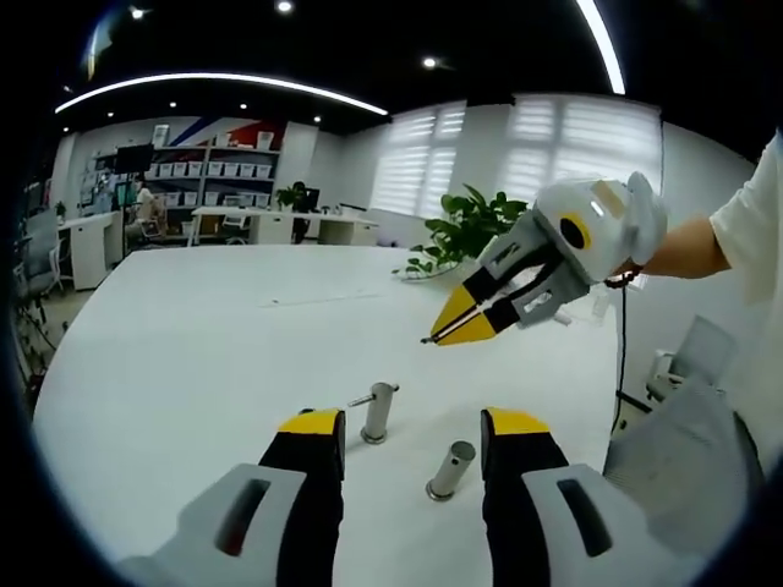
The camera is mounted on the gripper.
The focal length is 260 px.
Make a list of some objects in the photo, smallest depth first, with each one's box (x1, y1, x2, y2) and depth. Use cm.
1. metal cylinder: [426, 440, 476, 501]; 15.4 cm
2. metal cylinder: [361, 383, 399, 444]; 21.9 cm
3. green potted plant: [393, 185, 527, 280]; 83.3 cm
4. white desk: [188, 207, 378, 247]; 247.6 cm
5. white storage bin: [208, 161, 223, 176]; 325.8 cm
6. white storage bin: [223, 161, 239, 177]; 348.1 cm
7. white window blind: [371, 103, 465, 218]; 349.2 cm

